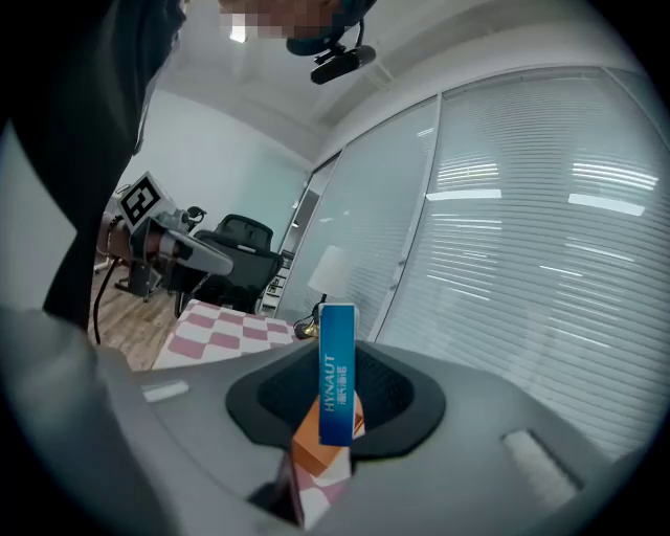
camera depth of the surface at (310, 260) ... 121 centimetres
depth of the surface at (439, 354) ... 36 centimetres
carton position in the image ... (338, 366)
